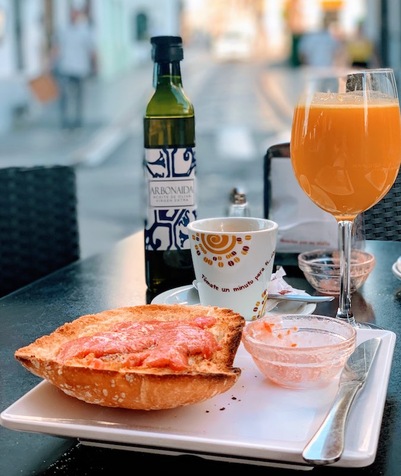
Determine whether the olive oil bottle at 168,172 is narrower than 1 inch. nope
Please tell me how long the crusty bread crust at 138,377 is. Use inches. 5.6
Looking at the crusty bread crust at 138,377, how wide is it? Use inches. 2.8
quick check: the napkin holder at 293,212 or the crusty bread crust at 138,377 closer to cam? crusty bread crust
how long is the thing, the olive oil bottle at 168,172
Use inches. 9.4
What distance is the olive oil bottle at 168,172 from the camera at? Use inches. 37.6
Please report the distance between the lens and the glass bowl at 300,348. Use inches. 28.3
